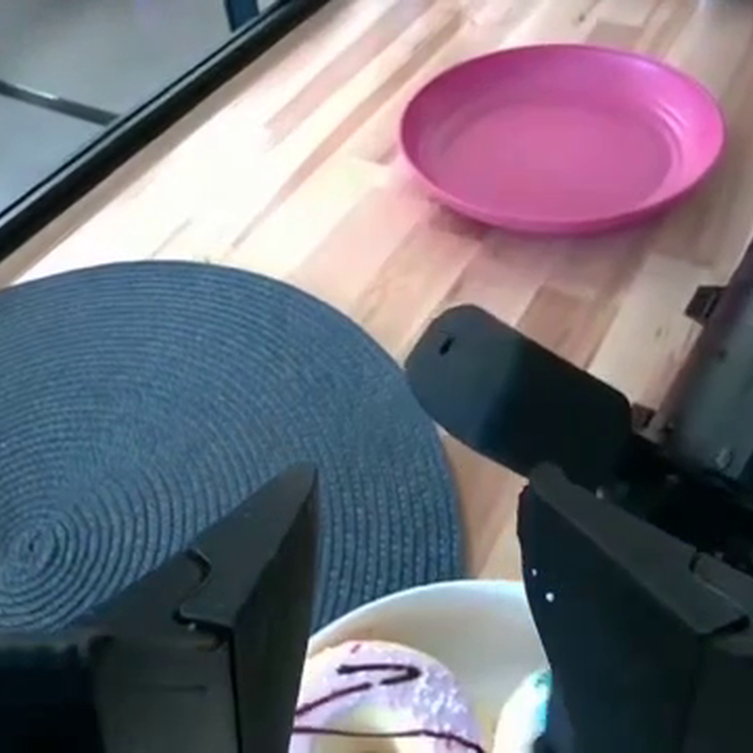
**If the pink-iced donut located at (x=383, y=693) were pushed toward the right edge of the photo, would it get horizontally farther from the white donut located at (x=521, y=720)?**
No.

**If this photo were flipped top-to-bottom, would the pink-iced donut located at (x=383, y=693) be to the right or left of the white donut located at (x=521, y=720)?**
Left.

